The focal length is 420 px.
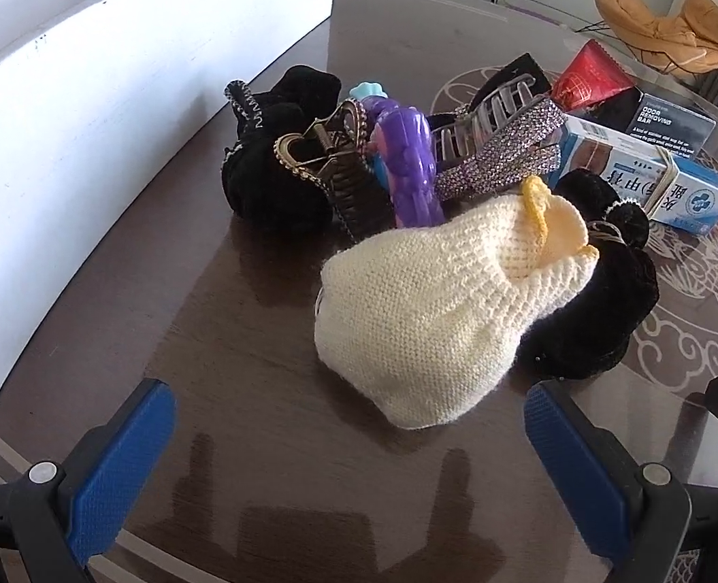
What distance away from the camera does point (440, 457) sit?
0.428 ft

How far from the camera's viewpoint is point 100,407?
0.124 meters

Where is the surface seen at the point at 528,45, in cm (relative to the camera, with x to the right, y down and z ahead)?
(19.0, -26.7, 37.8)

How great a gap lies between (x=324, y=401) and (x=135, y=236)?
4.37 inches

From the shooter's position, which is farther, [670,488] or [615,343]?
[615,343]

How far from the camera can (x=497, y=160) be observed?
14.8 cm

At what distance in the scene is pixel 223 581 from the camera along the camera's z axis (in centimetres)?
9.9

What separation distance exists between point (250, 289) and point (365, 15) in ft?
1.158

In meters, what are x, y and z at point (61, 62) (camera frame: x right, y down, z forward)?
(-0.100, -0.075, 0.099)

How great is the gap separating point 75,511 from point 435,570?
0.335 ft

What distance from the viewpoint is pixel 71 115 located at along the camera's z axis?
0.115 metres

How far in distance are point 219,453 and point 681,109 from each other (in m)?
0.329

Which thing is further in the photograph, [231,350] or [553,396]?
[231,350]

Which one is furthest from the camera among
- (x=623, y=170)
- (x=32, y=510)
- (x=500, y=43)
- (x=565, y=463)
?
(x=500, y=43)

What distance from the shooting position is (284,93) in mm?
176

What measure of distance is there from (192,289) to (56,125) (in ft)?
0.273

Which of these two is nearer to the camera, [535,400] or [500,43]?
[535,400]

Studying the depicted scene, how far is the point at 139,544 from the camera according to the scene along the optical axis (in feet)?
0.328

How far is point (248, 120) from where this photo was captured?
168mm

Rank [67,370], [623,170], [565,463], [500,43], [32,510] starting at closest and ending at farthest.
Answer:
[32,510] < [565,463] < [67,370] < [623,170] < [500,43]

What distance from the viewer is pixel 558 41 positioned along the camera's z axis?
0.405m

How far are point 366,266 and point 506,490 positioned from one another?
8.9cm

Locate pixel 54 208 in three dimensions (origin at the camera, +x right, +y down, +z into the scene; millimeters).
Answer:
(-114, -29, 126)
